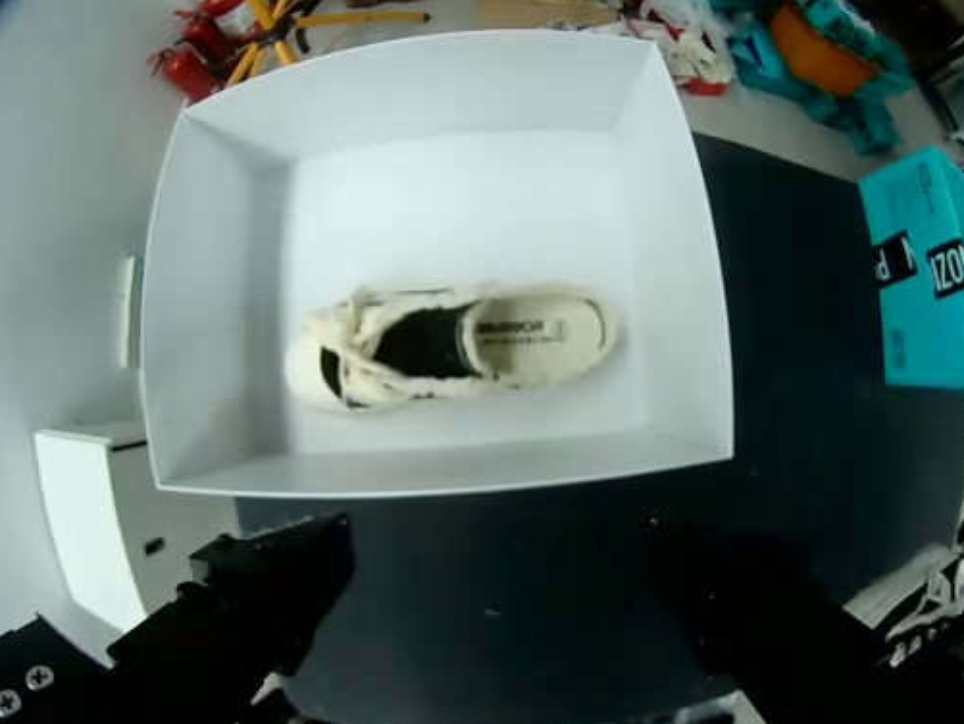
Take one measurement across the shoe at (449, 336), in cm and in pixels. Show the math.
True span ≈ 6.8 cm
Endpoints: (444, 290), (456, 397)
Span in the image = √((456 − 444)² + (397 − 290)²) = 108 px
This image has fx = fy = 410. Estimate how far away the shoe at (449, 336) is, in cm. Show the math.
Depth = focal length × true span / span in the image = 410 × 6.8 / 108 = 25.8 cm
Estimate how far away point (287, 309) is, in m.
0.339
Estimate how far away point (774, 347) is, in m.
0.347
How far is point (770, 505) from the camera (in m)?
0.348
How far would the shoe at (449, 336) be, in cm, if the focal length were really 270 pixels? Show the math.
Depth = focal length × true span / span in the image = 270 × 6.8 / 108 = 17.0 cm
